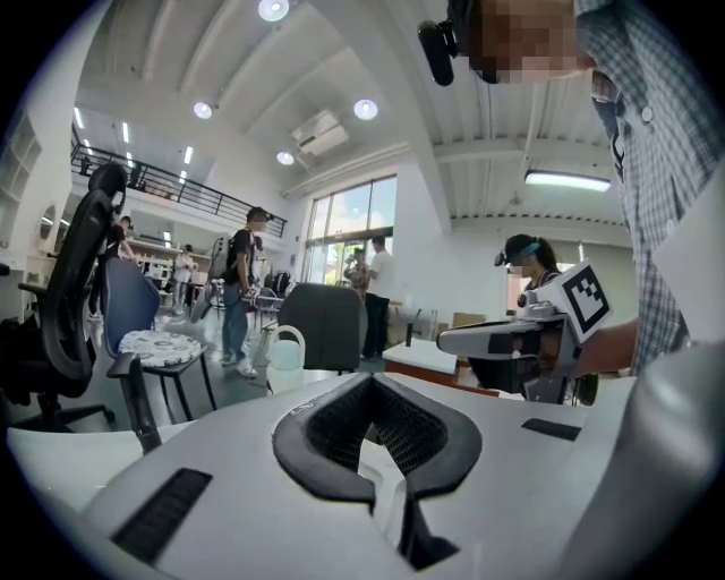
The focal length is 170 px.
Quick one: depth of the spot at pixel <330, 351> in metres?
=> 0.77 meters
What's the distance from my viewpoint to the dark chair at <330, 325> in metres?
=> 0.76 meters
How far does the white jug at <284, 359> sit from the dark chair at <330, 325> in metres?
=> 0.43 meters
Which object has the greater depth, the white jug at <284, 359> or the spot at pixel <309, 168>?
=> The spot at pixel <309, 168>
